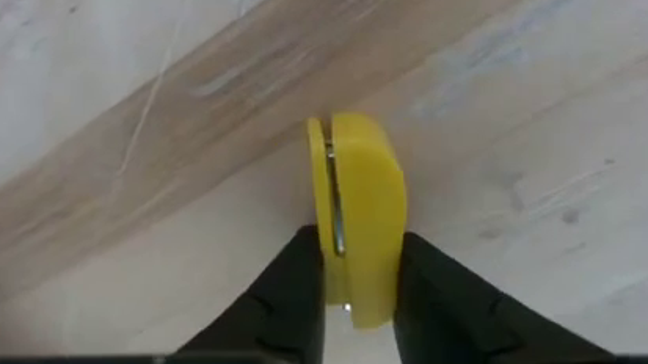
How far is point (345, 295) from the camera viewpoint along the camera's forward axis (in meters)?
0.096

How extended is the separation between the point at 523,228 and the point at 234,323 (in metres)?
0.070

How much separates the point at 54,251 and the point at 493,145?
10.3 cm

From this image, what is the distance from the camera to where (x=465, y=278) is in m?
0.082

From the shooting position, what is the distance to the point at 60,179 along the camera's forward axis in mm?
112

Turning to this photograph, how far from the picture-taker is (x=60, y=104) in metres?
0.104

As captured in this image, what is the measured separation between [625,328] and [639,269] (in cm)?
1.6

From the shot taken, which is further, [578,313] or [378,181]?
[578,313]

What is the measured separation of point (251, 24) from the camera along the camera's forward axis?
95 mm

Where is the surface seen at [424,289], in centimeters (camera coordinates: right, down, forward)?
(1.6, 1.7, 8.1)

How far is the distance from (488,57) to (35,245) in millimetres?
110

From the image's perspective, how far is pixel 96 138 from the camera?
0.107 metres

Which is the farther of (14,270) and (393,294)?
(14,270)

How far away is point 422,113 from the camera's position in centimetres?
10.1

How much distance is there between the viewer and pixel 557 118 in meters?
0.099

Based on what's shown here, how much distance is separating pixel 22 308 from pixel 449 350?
4.35 inches

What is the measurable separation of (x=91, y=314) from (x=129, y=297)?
0.041ft

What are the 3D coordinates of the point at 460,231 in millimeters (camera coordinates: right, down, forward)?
(29, 11, 111)

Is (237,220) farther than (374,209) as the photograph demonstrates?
Yes

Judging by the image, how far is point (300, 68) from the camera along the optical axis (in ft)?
0.322

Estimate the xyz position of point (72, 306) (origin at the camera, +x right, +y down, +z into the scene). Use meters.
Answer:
(-0.063, 0.031, 0.127)
